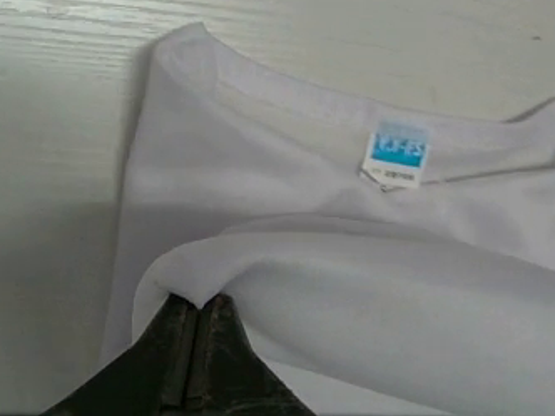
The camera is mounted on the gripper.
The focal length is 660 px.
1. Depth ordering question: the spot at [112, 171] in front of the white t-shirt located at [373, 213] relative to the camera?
yes
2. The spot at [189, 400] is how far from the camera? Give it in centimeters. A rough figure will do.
8 cm
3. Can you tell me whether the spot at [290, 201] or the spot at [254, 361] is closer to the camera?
the spot at [254, 361]
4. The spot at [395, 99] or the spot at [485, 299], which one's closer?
the spot at [485, 299]
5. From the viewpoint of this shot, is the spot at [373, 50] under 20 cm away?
no
